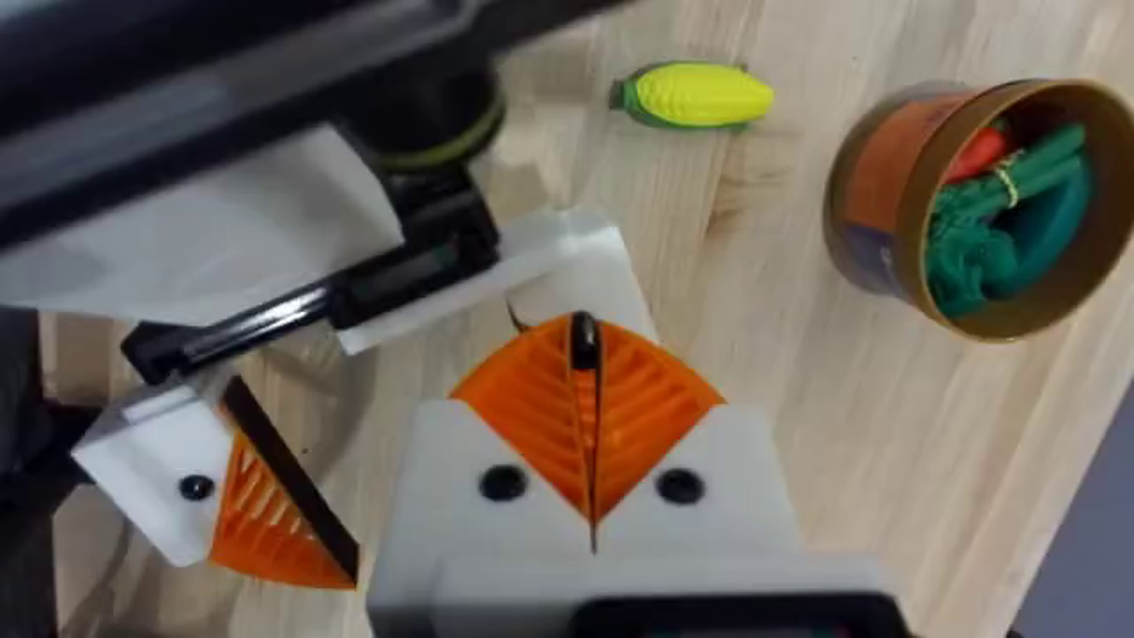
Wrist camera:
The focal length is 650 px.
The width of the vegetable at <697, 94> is 3.5 centimetres.
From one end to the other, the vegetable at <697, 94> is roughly 8.9 centimetres.
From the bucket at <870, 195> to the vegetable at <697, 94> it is 11.6 centimetres.
